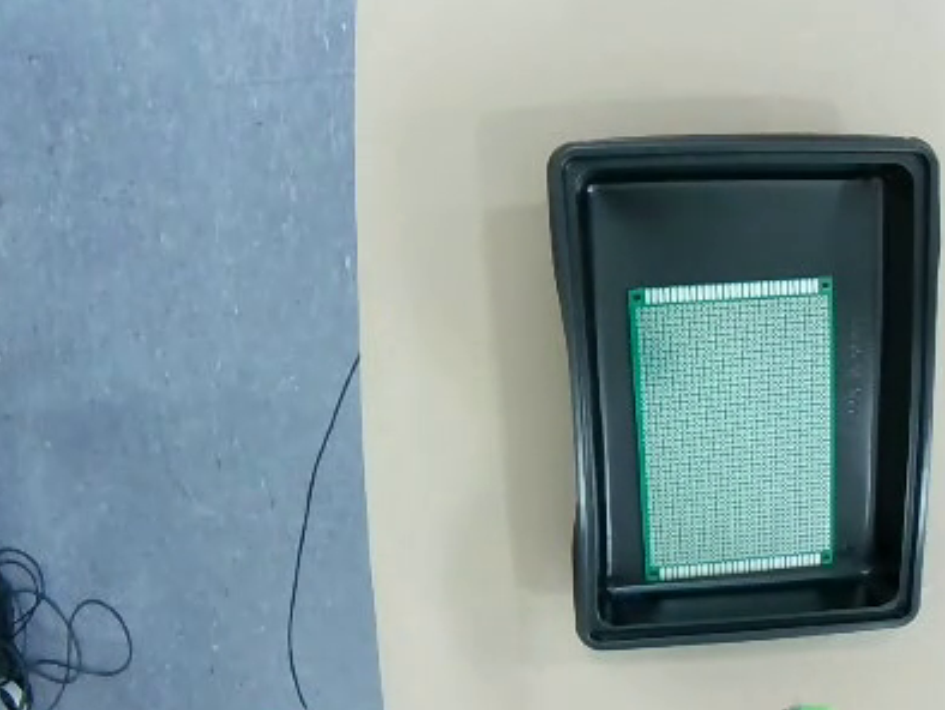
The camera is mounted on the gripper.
Give me the width of the green board at [732, 356], please. Round it.
about 8 cm
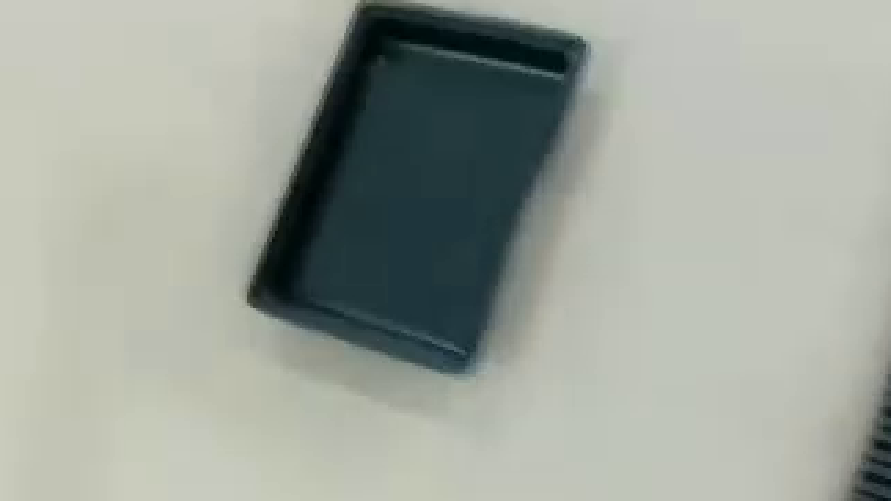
Give me the width of the tray at [441, 108], please. Round it.
about 12 cm
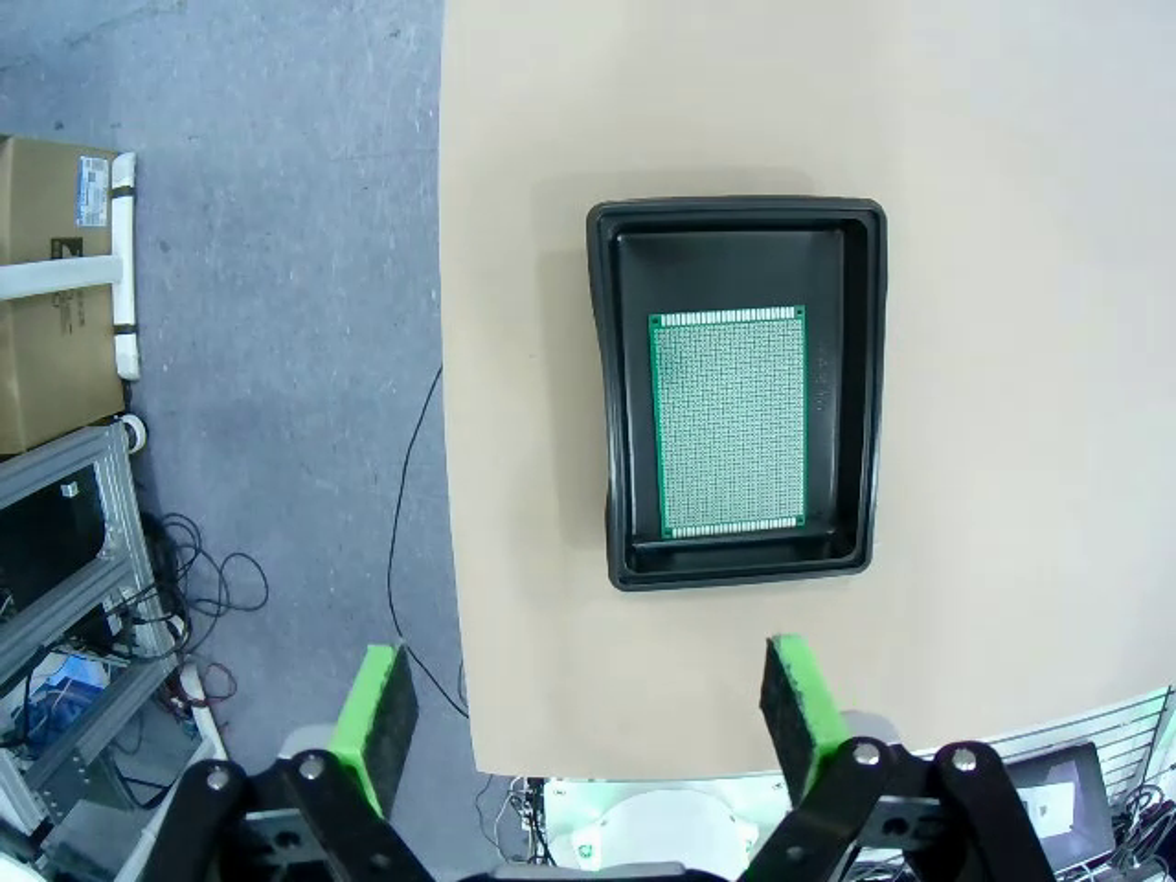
Give me the width of the perforated green board, please. Round it.
about 8 cm
